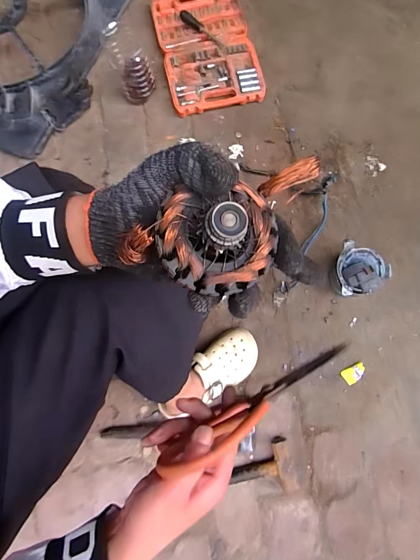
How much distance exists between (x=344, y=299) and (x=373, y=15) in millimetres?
822

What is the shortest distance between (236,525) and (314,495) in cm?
17.8

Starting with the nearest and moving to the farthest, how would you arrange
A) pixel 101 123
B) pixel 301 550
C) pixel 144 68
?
1. pixel 301 550
2. pixel 144 68
3. pixel 101 123

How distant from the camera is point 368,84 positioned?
0.881 metres

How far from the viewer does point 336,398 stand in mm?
733

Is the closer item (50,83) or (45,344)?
(45,344)

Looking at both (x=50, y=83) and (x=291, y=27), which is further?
(x=291, y=27)

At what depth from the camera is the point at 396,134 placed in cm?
85.6

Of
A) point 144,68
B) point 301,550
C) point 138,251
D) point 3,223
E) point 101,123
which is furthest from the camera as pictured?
point 101,123

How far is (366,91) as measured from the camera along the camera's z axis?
2.887 ft

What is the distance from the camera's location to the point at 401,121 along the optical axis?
851 mm

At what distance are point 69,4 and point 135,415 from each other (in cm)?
116.0

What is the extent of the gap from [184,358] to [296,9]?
1.059 metres

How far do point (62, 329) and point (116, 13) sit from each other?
39.66 inches

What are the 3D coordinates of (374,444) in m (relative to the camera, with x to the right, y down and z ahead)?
(0.357, 0.357, 0.713)

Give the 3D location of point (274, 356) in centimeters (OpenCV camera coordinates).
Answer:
(14.9, 17.6, 75.5)

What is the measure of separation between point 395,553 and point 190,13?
1411mm

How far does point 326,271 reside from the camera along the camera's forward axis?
785 mm

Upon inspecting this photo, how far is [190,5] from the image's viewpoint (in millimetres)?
934

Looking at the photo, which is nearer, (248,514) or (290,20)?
(248,514)

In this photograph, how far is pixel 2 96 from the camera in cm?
84.1

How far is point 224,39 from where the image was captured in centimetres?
89.9

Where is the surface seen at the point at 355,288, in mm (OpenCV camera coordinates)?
(325, 19, 734)
